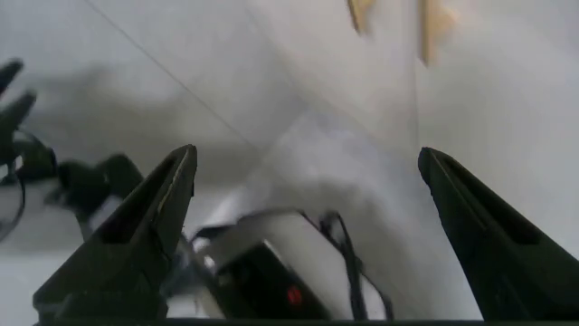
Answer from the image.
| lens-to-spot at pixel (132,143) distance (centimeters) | 68 |
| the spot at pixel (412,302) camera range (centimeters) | 68 |
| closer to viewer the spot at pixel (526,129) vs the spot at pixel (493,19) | spot at pixel (493,19) |
